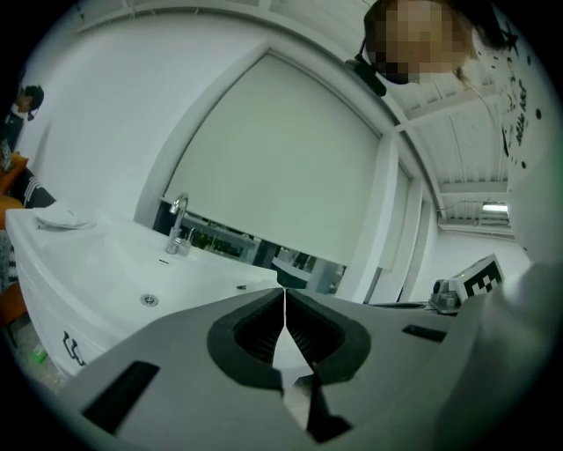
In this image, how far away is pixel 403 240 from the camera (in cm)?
158.2

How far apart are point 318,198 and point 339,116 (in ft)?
2.857

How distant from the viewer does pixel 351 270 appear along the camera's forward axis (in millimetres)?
1141

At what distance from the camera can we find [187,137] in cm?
60.4

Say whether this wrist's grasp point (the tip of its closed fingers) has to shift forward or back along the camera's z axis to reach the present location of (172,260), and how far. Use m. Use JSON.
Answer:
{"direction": "forward", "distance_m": 0.322}

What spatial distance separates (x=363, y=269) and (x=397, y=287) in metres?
1.116

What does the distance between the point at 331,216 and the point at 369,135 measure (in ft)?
3.676

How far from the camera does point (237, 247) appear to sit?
1.418 m

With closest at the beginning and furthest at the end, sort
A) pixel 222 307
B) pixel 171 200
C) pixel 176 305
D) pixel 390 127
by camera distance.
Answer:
pixel 222 307
pixel 176 305
pixel 171 200
pixel 390 127

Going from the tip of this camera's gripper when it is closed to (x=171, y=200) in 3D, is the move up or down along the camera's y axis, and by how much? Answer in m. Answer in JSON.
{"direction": "up", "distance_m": 0.190}

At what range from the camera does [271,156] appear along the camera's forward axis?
2.678 ft

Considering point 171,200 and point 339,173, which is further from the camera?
point 339,173

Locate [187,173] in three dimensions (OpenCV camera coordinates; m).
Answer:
(-0.552, -0.291, 0.649)

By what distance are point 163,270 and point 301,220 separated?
829 millimetres

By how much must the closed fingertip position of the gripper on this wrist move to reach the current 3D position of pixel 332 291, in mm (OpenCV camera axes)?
(618, 800, 1413)

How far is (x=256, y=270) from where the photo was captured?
0.637 m

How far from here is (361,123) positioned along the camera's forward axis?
113.1cm

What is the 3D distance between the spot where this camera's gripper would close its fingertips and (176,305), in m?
0.536

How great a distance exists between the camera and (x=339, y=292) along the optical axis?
1.147 metres

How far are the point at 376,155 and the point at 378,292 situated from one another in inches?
76.18

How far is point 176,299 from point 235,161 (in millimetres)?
765

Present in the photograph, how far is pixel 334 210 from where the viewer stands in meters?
1.041

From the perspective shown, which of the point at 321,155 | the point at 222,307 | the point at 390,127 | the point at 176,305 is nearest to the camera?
the point at 222,307

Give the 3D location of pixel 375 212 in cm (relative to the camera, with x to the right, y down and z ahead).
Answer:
(89.5, -10.9, 113.2)

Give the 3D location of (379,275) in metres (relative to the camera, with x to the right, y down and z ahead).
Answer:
(1.517, 0.805, 1.734)

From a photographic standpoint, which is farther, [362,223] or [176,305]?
[362,223]

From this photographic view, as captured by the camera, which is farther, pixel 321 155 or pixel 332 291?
pixel 332 291
